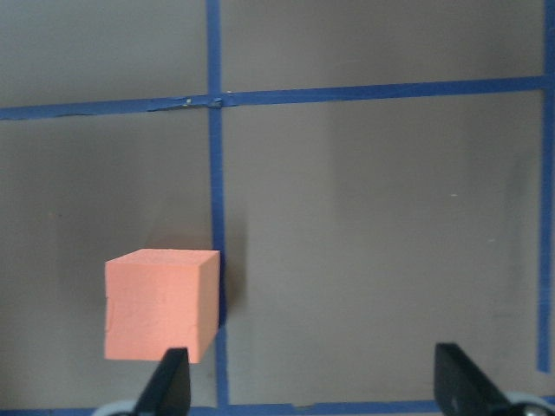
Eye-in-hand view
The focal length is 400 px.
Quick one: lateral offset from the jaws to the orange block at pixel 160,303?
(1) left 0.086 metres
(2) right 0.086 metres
(1) left 0.086 metres
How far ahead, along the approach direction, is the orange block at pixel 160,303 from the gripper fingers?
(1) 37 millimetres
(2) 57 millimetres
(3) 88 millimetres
(3) 88 millimetres
